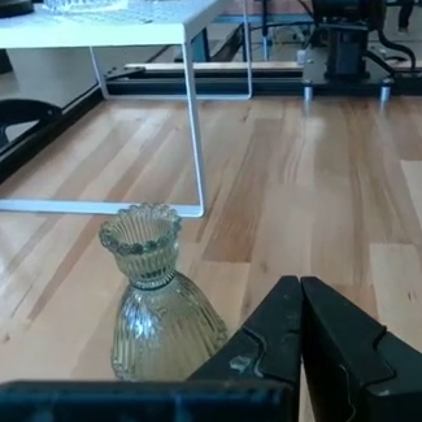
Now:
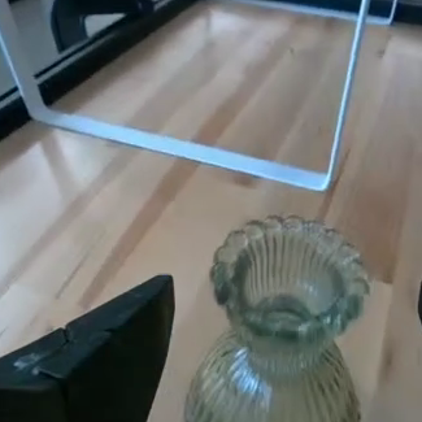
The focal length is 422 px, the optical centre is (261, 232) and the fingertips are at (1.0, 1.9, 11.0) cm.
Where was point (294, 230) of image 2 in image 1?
[144, 213]
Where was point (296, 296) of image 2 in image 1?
[148, 241]
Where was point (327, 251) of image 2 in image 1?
[161, 215]
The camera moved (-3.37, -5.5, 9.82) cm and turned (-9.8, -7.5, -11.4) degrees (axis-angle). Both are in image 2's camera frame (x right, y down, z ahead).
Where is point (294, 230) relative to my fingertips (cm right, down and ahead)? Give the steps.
Match in image 1: (144, 213)
Lens distortion: small
Corrected for the turn = (144, 213) rotated by (9.8, 7.5, 11.4) degrees = (212, 124)
Shift in y = 124 - 230 = -106 px
Pixels from centre = 124 - 232 = -108 px
Depth = (focal length · move down - pixels from centre · move ahead) / shift = (422 · (-5.5) - (-108) · 9.82) / (-106) = (-2321 - (-1060.56)) / (-106) = -1260.44 / (-106) = 11.9 cm
Right of the camera = (x - centre x) · depth / focal length = (294 - 261) · 11.9 / 422 = 0.9 cm
Down from the camera = (y - centre y) · depth / focal length = (230 - 232) · 11.9 / 422 = -0.1 cm
From the fingertips = (right, down, depth) - fingertips = (0.9, -0.1, 11.9) - (1.0, 1.9, 11.0) = (-0.1, -2.0, 0.9) cm
Between the fingers? no
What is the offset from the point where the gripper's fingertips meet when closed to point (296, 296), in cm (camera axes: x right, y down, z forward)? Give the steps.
Match in image 1: (148, 241)
Lens distortion: small
Corrected for the turn = (148, 241) rotated by (9.8, 7.5, 11.4) degrees = (212, 152)
Shift in y = 152 - 296 = -144 px
Pixels from centre = 152 - 232 = -80 px
Depth = (focal length · move down - pixels from centre · move ahead) / shift = (422 · (-5.5) - (-80) · 9.82) / (-144) = (-2321 - (-785.6)) / (-144) = -1535.4 / (-144) = 10.7 cm
Right of the camera = (x - centre x) · depth / focal length = (296 - 261) · 10.7 / 422 = 0.9 cm
Down from the camera = (y - centre y) · depth / focal length = (296 - 232) · 10.7 / 422 = 1.6 cm
From the fingertips = (right, down, depth) - fingertips = (0.9, 1.6, 10.7) - (1.0, 1.9, 11.0) = (-0.1, -0.3, -0.3) cm
Between the fingers? yes
